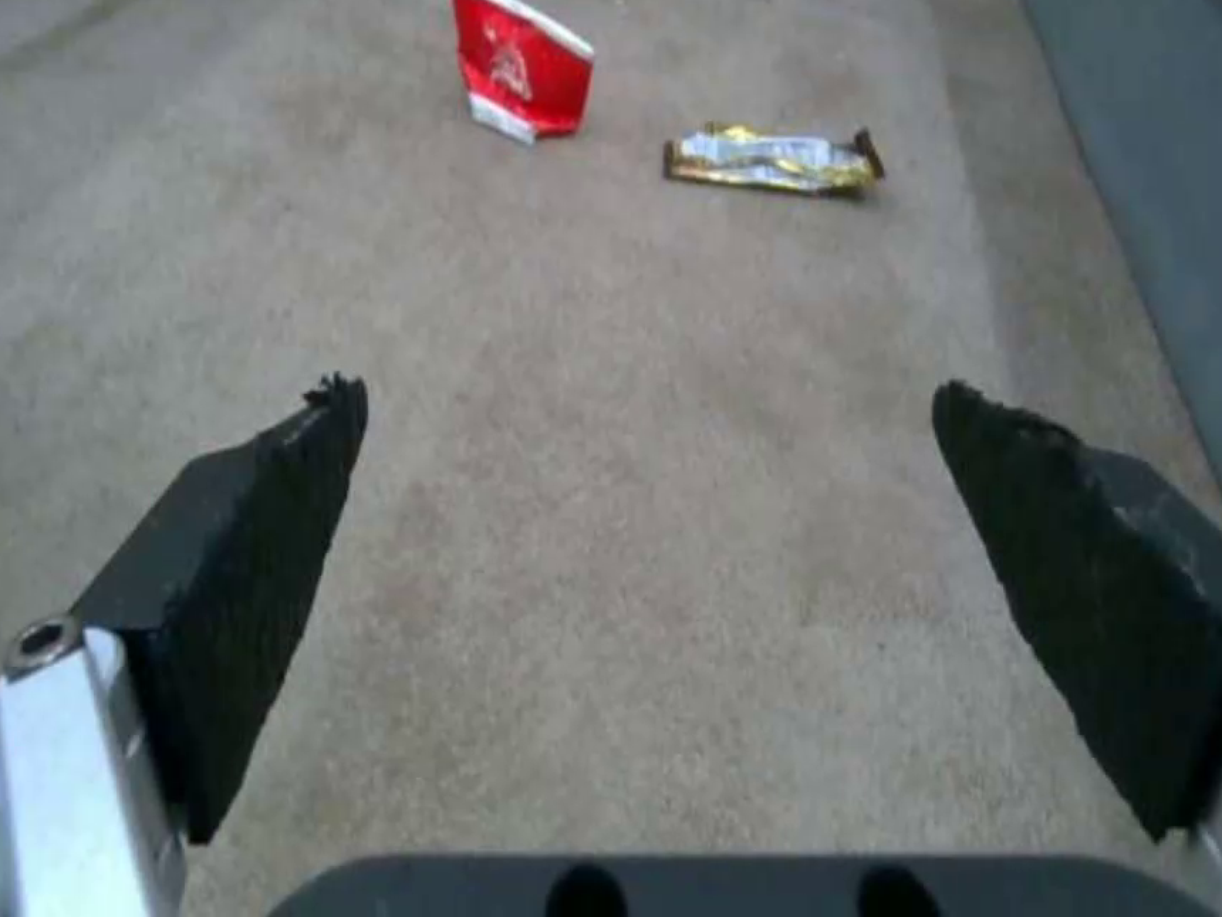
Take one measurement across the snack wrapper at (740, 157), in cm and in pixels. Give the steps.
Real size: about 20.3 cm
Endpoints: (665, 154), (880, 164)
Size in the image = sqrt((880 - 665)^2 + (164 - 154)^2) = 215 px
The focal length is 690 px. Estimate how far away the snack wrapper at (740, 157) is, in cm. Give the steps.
Distance = focal length * real size / size in the image = 690 * 20.3 / 215 = 65.1 cm
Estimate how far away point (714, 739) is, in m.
0.343
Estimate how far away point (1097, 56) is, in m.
0.716
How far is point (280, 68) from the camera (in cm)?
72.7
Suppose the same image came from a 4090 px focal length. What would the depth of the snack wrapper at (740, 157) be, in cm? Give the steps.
Distance = focal length * real size / size in the image = 4090 * 20.3 / 215 = 386.2 cm
